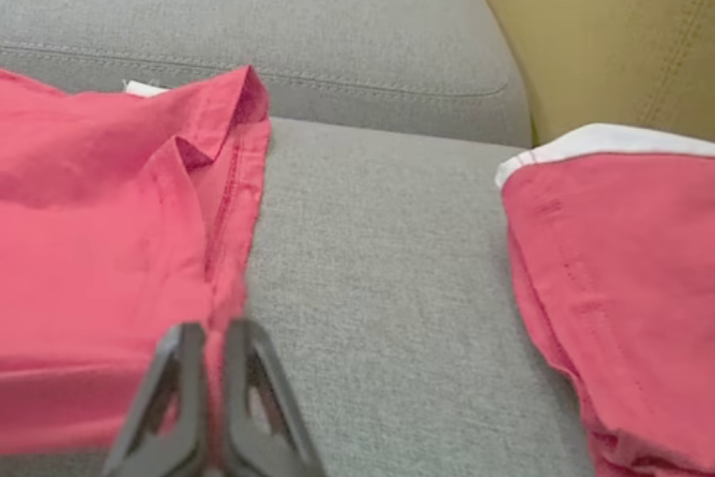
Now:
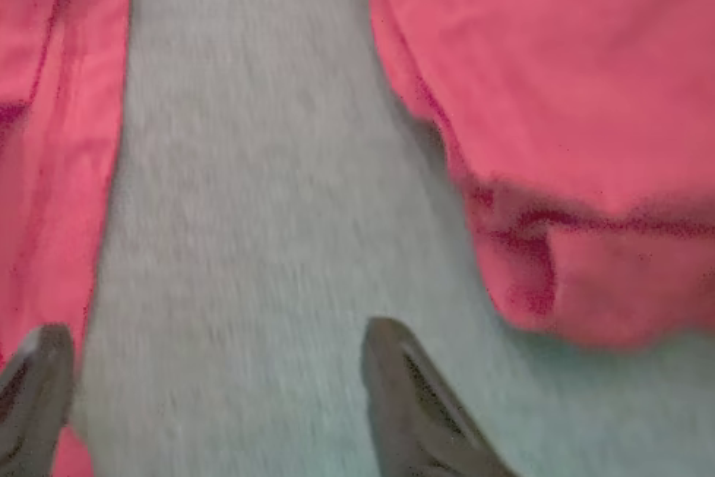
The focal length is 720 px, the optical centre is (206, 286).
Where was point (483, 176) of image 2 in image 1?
[608, 423]
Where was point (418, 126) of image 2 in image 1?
[554, 375]
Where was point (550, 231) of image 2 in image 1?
[656, 472]
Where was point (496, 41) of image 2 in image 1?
[616, 322]
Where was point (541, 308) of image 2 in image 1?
out of view
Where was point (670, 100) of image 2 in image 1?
out of view
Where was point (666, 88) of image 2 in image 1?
out of view
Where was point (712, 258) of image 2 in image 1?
out of view
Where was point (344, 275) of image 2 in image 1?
out of view
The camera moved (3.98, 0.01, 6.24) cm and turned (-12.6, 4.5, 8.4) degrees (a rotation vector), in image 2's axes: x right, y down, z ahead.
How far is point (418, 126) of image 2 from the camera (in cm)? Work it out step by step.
Match in image 1: (554, 375)
Lens distortion: small
Corrected for the turn = (554, 375) rotated by (12.6, -4.5, -8.4) degrees = (486, 170)
Parallax in x = 486 - 418 = 68 px
Pixels from centre = 486 - 206 = 280 px
Depth = (focal length * move right - pixels from centre * move ahead) / parallax = (720 * 3.98 - 280 * 6.24) / 68 = (2865.6 - 1747.2) / 68 = 1118.4 / 68 = 16.4 cm
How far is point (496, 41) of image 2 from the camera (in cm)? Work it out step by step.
Match in image 1: (616, 322)
Lens distortion: small
Corrected for the turn = (616, 322) rotated by (12.6, -4.5, -8.4) degrees = (541, 109)
Parallax in y = 109 - 41 = 68 px
Pixels from centre = 109 - 286 = -177 px
Depth = (focal length * move down - pixels from centre * move ahead) / parallax = (720 * 0.01 - (-177) * 6.24) / 68 = (7.2 - (-1104.48)) / 68 = 1111.68 / 68 = 16.3 cm
